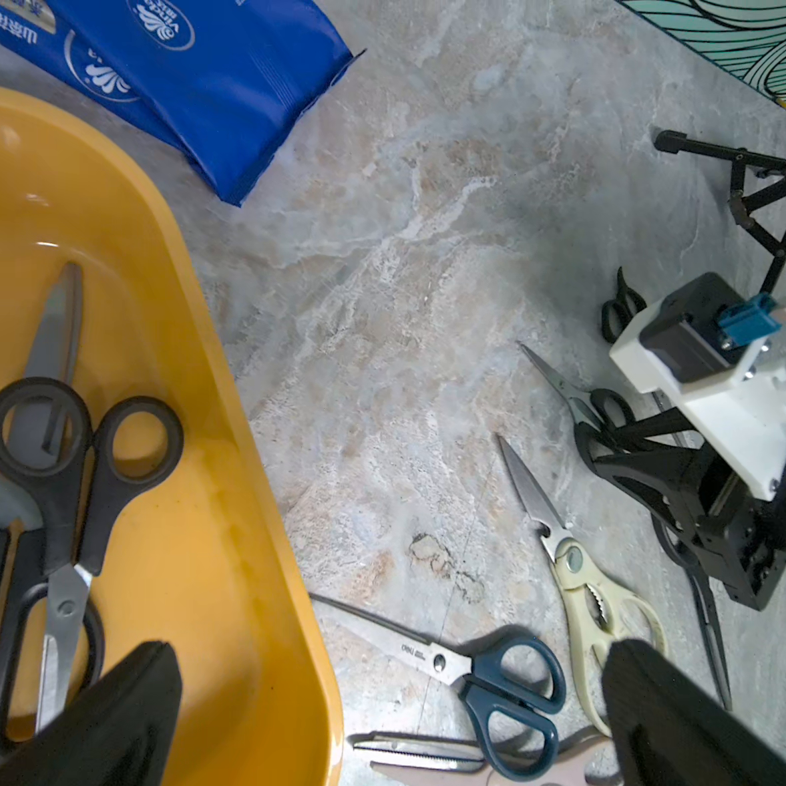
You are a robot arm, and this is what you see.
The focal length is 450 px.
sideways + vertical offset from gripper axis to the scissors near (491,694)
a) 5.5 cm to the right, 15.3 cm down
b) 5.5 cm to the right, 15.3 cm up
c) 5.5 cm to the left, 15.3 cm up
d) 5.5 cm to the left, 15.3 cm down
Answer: a
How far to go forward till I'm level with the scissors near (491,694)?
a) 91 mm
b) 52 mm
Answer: a
